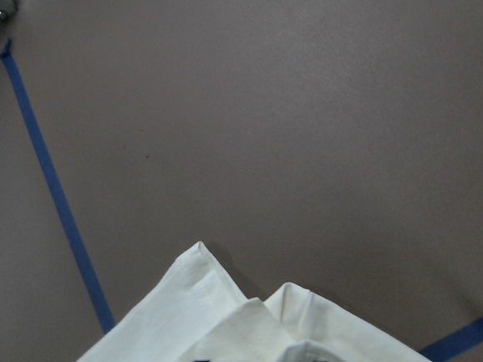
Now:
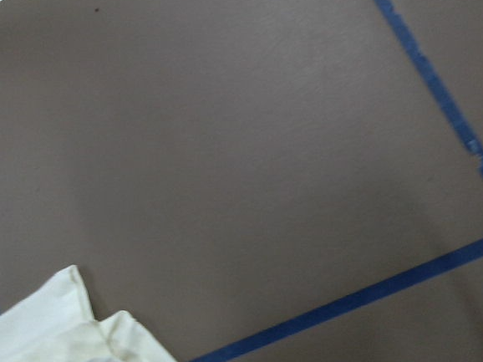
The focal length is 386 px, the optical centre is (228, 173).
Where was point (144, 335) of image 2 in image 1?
[330, 307]
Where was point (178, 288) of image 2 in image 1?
[360, 241]
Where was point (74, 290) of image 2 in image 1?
[211, 271]
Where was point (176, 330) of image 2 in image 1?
[372, 295]
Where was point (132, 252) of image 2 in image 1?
[283, 209]
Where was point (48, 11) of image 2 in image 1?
out of view
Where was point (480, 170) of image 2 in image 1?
out of view
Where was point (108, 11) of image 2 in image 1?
out of view
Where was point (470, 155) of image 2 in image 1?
out of view
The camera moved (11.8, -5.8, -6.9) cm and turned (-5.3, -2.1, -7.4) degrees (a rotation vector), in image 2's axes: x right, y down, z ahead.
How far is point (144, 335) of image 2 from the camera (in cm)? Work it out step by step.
Same point in image 1: (330, 307)
Lens distortion: small
Corrected for the turn = (330, 307) rotated by (5.3, 2.1, 7.4) degrees = (327, 282)
Disparity in x = 327 - 144 = 183 px
Pixels from centre = 327 - 228 = 99 px
Depth = (focal length * move right - pixels from centre * move ahead) / disparity = (386 * 11.8 - 99 * (-6.9)) / 183 = (4554.8 - (-683.1)) / 183 = 5237.9 / 183 = 28.6 cm
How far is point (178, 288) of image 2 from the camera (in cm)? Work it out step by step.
Same point in image 1: (360, 241)
Lens distortion: small
Corrected for the turn = (360, 241) rotated by (5.3, 2.1, 7.4) degrees = (366, 223)
Disparity in x = 366 - 178 = 188 px
Pixels from centre = 366 - 228 = 138 px
Depth = (focal length * move right - pixels from centre * move ahead) / disparity = (386 * 11.8 - 138 * (-6.9)) / 188 = (4554.8 - (-952.2)) / 188 = 5507 / 188 = 29.3 cm
